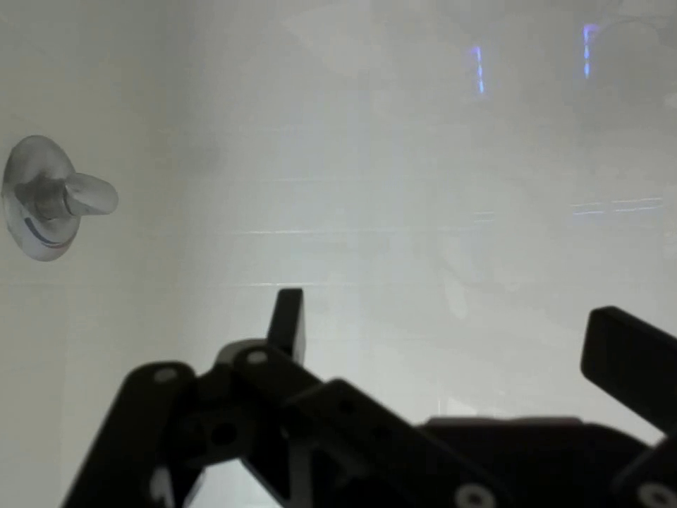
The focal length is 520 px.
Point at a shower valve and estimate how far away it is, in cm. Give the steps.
Position in the image: (40, 197)
Edges: (10, 152), (78, 231)
Size in the image = sqrt((78 - 10)^2 + (231 - 152)^2) = 104 px
Actual size: about 15.3 cm
Depth = focal length * actual size / size in the image = 520 * 15.3 / 104 = 76.5 cm
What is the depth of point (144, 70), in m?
1.032
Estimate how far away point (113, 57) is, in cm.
91.1
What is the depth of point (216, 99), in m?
1.075
